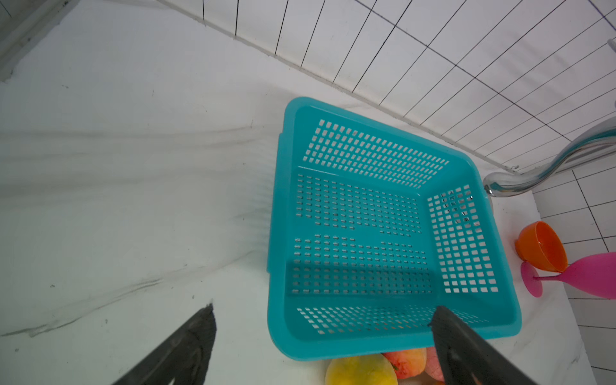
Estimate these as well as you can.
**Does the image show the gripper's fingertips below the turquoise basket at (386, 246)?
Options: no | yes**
yes

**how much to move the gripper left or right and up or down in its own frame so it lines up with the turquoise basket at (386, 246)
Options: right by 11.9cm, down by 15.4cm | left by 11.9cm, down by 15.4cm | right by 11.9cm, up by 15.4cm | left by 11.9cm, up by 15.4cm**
right by 11.9cm, down by 15.4cm

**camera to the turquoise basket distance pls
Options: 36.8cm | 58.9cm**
36.8cm

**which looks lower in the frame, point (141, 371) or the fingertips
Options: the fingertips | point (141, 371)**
point (141, 371)

